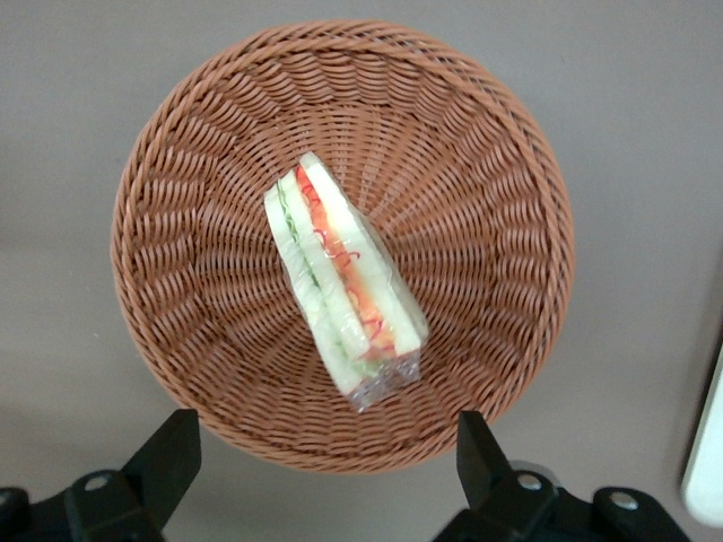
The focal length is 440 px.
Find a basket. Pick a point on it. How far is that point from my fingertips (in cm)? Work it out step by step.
Where the fingertips would meet: at (332, 417), depth: about 16.3 cm
Basket: at (193, 339), depth: about 31.6 cm
Ahead = object depth - fingertip depth = 31.6 - 16.3 = 15.3 cm
Right of the fingertips: about -11.2 cm
Down from the fingertips: about -0.7 cm
Total distance = sqrt(ahead^2 + right^2 + down^2) = sqrt(15.3^2 + (-11.2)^2 + (-0.7)^2) = 19.0 cm
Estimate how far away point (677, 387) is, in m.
0.352
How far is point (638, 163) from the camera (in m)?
0.312
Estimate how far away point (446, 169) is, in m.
0.301
